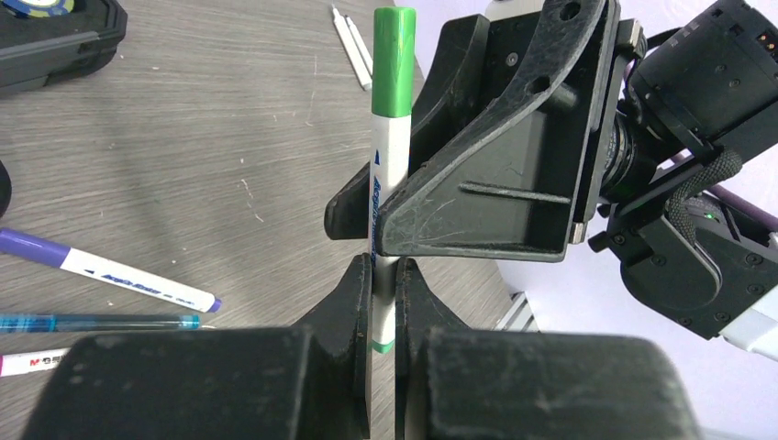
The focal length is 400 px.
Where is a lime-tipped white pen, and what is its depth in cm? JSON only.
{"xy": [393, 20], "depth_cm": 10.9}
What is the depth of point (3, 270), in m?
0.204
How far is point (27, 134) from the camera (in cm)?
22.7
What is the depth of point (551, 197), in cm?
14.6
